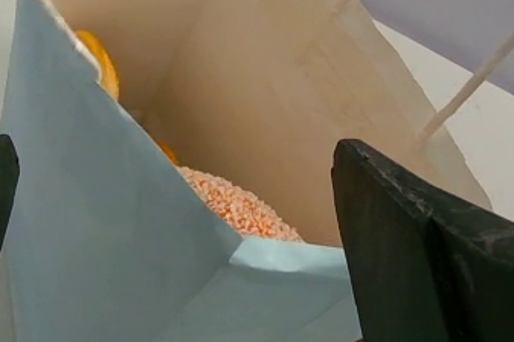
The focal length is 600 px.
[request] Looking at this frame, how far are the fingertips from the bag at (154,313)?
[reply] 92 mm
